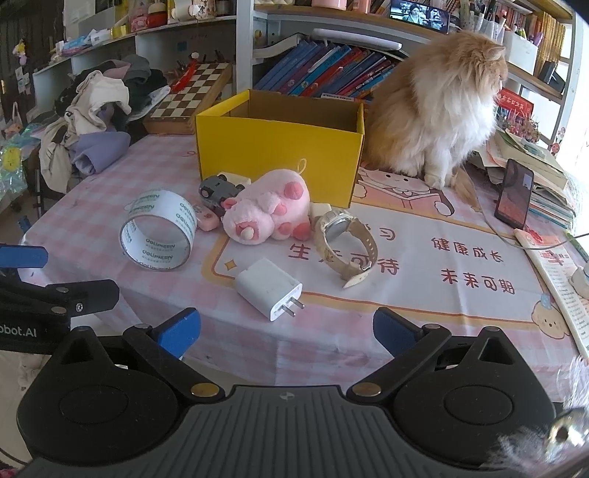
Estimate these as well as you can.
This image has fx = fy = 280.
1. Reading the image from its top edge downward, does the pink plush pig come before the white charger plug?
Yes
2. Supposing the image were spun a quarter turn twice, would the grey toy car lie to the right or left of the fluffy orange cat?
Right
3. In the picture, if the propped phone slid a little to the right, would the sideways gap between the propped phone and the grey toy car widen?
Yes
4. Split the photo with one vertical cut so the fluffy orange cat and the white charger plug land in different parts: is the white charger plug in the right or left part?
Left
5. In an unmirrored copy of the camera image, which side of the propped phone would the white charger plug appear on: left or right?
Left
